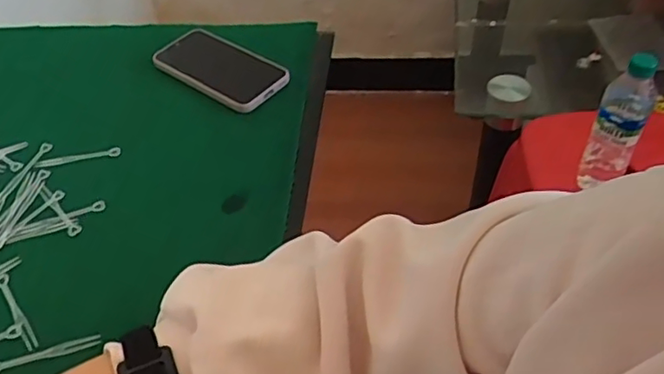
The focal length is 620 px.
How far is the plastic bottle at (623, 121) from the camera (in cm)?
86.2
